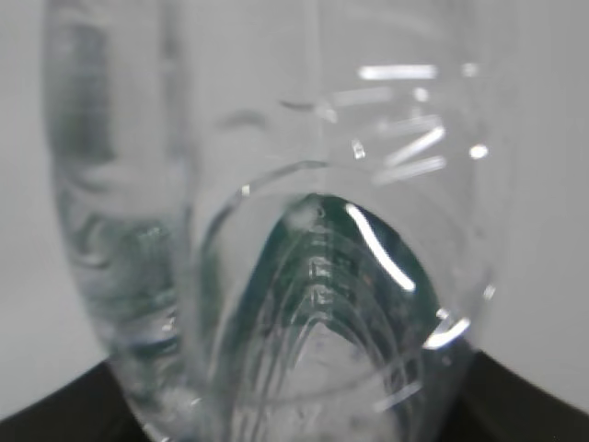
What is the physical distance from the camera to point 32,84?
0.728ft

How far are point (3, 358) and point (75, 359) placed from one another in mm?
60

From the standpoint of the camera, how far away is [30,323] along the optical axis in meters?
0.234

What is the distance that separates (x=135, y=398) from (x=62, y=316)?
0.218 meters

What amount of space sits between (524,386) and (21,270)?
231 mm

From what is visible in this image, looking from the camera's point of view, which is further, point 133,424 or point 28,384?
point 28,384

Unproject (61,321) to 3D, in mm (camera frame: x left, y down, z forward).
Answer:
(133, 66, 257)

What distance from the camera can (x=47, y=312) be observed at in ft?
0.806

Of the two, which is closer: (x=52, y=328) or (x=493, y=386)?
(x=493, y=386)

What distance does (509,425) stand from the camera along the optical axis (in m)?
0.061

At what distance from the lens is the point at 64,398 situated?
6.9 cm

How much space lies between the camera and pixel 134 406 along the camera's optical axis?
68mm

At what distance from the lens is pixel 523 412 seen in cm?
6.5

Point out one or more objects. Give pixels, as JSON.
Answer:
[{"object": "bottle", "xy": [314, 267]}]

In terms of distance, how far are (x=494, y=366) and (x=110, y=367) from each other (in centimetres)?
6.7

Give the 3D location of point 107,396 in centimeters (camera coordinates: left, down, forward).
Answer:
(2.9, 2.9, 6.9)

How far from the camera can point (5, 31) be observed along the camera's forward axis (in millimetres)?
204
